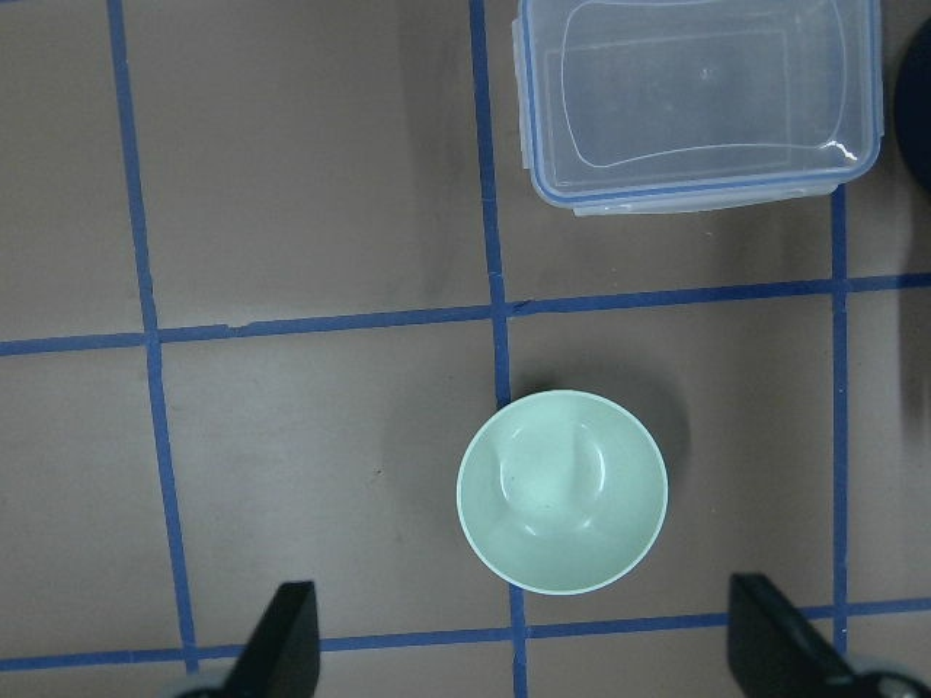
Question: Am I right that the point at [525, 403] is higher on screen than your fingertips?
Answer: Yes.

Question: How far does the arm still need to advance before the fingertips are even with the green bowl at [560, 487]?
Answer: The axial distance from the jaws to the green bowl is 12.4 inches.

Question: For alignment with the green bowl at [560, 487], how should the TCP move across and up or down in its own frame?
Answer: To center the green bowl at [560, 487] on the tool axis, the gripper moves 2.1 inches right and 2.8 inches down.

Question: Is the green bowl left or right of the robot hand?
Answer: The green bowl lies to the gripper's right.

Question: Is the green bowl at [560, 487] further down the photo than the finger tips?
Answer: No.

